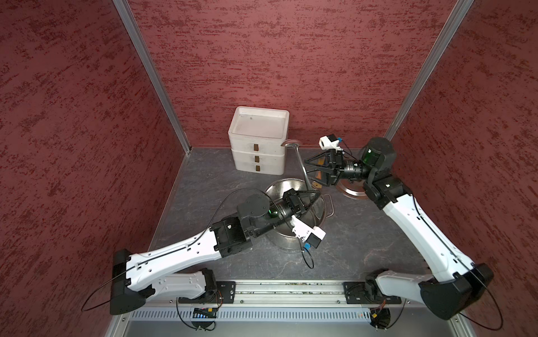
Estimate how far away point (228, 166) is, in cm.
115.0
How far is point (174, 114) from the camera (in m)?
1.059
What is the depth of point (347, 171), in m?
0.548
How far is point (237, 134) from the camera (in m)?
0.954
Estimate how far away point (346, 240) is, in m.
0.886
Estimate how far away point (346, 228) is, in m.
0.924
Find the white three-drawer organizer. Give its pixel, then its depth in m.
(257, 136), 0.943 m
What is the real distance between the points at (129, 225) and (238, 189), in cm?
47.4
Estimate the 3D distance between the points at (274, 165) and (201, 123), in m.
0.480
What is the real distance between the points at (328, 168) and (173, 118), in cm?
91.2
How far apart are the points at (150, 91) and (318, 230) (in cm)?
93.7
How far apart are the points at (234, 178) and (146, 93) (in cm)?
55.4
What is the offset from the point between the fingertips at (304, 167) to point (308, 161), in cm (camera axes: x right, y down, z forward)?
0.7, -1.8, -3.2
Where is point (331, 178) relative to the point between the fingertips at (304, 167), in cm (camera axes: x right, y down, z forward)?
7.1, 3.1, -1.8
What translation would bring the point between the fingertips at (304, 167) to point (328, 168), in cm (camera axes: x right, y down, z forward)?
5.3, 0.2, -6.0
